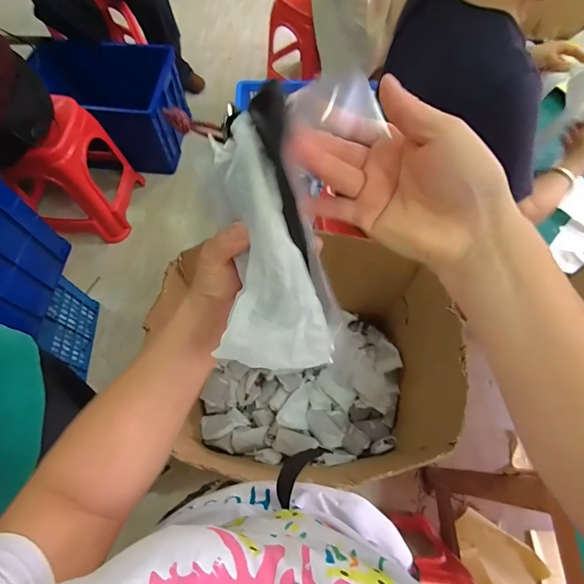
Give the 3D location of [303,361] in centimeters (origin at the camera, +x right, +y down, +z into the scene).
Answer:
(0.8, 4.6, 23.6)

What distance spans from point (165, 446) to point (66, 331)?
1155 mm

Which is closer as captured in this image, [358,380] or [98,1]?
[358,380]

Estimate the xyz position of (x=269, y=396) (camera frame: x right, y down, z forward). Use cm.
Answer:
(-7.6, 34.6, 117.7)

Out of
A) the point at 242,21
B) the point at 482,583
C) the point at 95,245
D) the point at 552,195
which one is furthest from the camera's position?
the point at 242,21

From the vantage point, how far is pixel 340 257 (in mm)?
1251

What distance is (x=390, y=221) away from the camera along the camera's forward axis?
23.0 cm

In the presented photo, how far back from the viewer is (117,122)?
1.509 m

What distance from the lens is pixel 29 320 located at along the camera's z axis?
3.314ft

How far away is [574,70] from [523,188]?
0.386m

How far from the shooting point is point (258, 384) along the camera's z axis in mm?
1189

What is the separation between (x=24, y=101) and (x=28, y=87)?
0.043 m

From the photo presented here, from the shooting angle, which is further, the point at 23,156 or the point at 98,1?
the point at 98,1

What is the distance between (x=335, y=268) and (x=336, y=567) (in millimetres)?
1091

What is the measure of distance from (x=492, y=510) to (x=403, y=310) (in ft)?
2.329

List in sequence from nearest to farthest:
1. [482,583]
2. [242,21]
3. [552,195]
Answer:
[552,195]
[482,583]
[242,21]

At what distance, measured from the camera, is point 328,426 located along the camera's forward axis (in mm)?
1129

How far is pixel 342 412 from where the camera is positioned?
1.136 metres

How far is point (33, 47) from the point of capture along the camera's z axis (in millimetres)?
1545

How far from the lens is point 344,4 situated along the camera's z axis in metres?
1.286

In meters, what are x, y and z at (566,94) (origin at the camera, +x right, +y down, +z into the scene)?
(0.606, -0.434, 0.800)

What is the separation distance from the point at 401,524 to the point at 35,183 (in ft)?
5.974
